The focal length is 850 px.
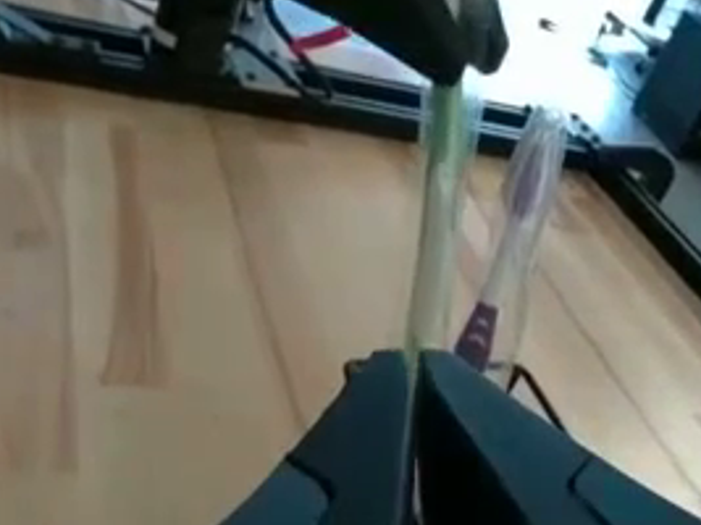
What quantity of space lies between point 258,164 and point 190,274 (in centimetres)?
13.7

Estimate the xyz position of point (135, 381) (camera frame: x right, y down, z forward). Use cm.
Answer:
(-9.5, 5.2, 37.7)

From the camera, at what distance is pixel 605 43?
4.027 meters

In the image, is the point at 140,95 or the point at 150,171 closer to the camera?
the point at 150,171

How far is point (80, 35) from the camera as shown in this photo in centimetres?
59.2

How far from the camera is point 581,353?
514 mm

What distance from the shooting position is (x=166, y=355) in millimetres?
397

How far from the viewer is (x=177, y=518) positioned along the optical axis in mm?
328

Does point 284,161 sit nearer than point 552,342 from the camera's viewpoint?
No

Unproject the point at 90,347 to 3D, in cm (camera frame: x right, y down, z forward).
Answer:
(-11.7, 3.8, 38.4)

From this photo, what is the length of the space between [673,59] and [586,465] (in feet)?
12.040

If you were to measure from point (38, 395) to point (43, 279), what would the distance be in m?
0.076

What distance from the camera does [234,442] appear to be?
368 mm

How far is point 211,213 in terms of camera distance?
1.646 ft

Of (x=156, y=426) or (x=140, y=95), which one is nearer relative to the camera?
(x=156, y=426)

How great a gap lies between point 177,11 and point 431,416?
54.2 cm

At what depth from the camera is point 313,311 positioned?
460 mm
